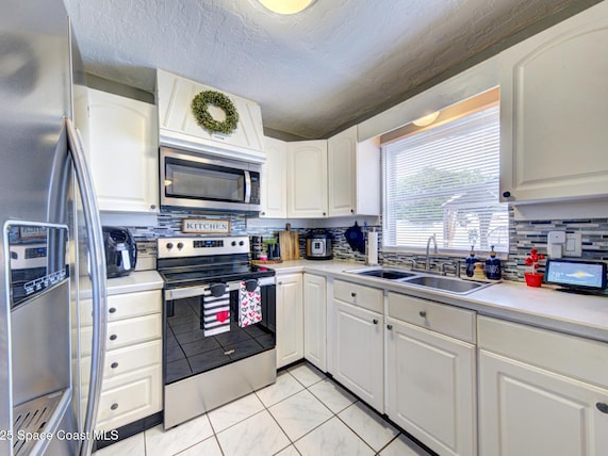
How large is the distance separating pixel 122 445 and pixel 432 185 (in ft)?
8.70

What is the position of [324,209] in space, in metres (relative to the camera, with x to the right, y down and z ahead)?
(0.21, -0.18, 2.52)

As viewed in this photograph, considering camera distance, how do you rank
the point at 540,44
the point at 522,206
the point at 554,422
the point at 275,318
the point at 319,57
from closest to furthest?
1. the point at 554,422
2. the point at 540,44
3. the point at 522,206
4. the point at 319,57
5. the point at 275,318

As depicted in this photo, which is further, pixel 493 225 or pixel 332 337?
pixel 332 337

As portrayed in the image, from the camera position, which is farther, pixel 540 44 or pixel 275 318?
pixel 275 318

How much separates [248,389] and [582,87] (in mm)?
2562

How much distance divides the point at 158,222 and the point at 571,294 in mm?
2701

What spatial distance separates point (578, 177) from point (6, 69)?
1825 mm

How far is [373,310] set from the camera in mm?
1636

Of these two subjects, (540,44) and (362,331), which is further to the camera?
(362,331)

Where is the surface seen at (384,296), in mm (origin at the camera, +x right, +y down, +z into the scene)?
(514, 434, 1567)

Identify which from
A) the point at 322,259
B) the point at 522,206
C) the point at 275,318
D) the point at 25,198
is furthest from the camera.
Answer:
the point at 322,259

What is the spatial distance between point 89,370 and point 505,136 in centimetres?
200

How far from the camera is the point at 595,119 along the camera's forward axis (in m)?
1.00

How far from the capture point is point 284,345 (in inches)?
84.4

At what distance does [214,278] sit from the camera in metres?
1.73

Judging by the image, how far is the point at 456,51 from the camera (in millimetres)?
1647

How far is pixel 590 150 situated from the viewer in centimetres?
102

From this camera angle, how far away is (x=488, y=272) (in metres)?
1.53

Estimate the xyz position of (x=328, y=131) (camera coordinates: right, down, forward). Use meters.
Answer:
(0.30, -1.14, 2.98)

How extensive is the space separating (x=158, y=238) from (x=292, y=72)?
1664mm

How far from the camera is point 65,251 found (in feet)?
2.30

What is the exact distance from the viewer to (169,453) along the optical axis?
1441 mm
